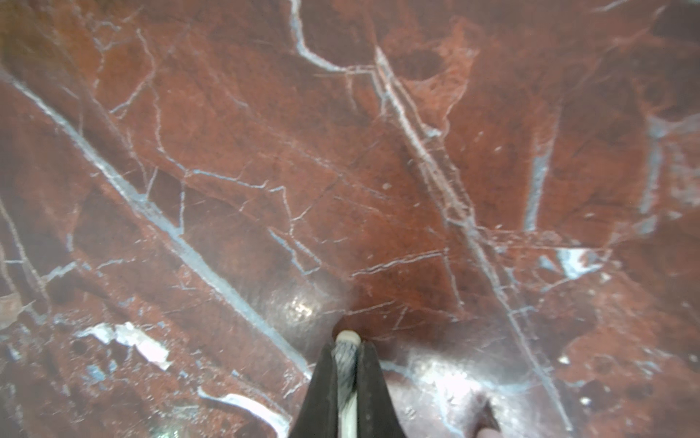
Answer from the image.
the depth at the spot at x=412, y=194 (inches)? 3.4
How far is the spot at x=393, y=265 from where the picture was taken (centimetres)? 9.1
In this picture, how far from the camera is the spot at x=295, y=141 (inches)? 3.6
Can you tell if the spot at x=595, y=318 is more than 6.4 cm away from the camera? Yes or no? yes
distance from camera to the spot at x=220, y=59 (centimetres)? 9.3
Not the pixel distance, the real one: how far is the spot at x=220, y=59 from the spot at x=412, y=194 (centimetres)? 8.6
